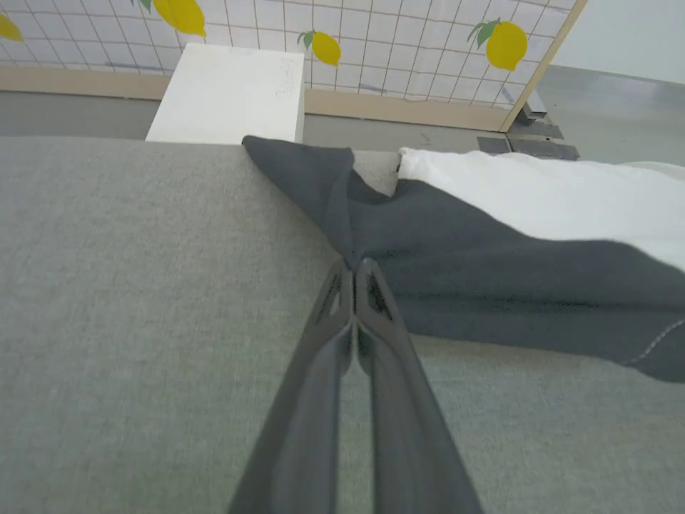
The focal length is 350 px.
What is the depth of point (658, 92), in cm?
89.2
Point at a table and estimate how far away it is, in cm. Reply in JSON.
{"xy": [63, 299], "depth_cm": 17.5}
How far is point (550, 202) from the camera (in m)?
0.242
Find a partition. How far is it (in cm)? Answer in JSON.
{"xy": [385, 50], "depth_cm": 63.3}
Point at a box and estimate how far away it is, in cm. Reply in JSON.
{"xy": [227, 93], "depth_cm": 57.3}
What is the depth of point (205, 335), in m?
0.172
